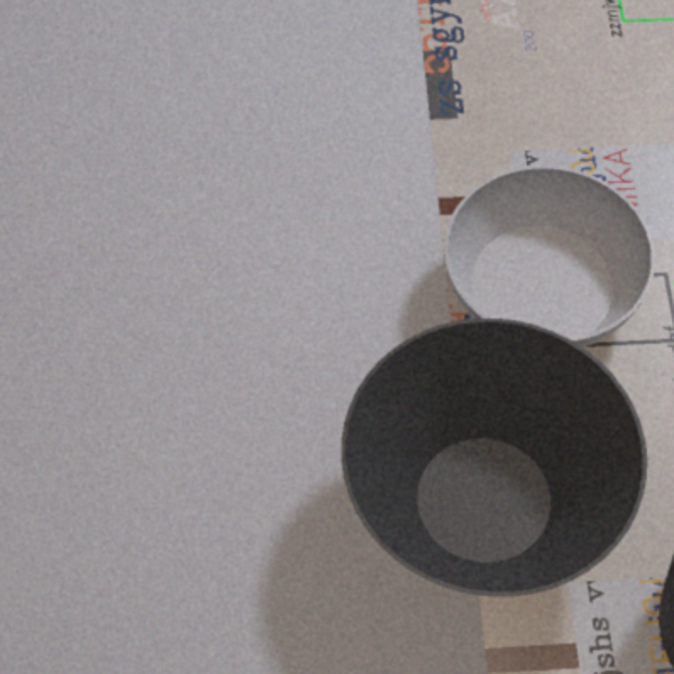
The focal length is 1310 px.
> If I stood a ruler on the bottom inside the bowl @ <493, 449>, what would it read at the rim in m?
0.052
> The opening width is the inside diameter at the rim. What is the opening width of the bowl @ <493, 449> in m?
0.122
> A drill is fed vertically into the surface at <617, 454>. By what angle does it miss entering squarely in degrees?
59
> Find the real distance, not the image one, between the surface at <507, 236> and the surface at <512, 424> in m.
0.107
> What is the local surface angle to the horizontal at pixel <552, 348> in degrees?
60
